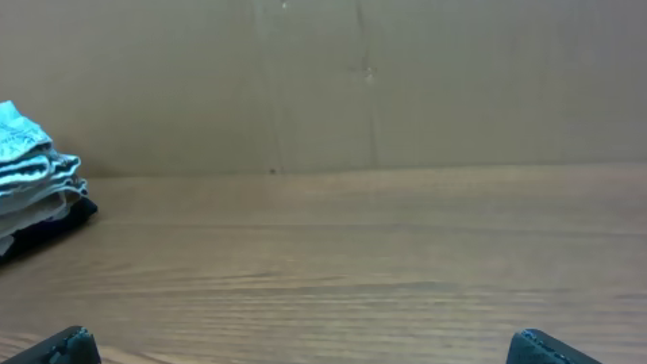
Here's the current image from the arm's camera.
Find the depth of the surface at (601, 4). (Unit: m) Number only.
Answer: 0.506
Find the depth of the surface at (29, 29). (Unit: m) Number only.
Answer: 0.721
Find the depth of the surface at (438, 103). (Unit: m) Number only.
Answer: 0.595
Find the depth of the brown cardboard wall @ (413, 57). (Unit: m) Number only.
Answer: 0.579
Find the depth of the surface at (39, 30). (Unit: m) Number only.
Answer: 0.716
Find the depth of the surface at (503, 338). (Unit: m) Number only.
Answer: 0.331
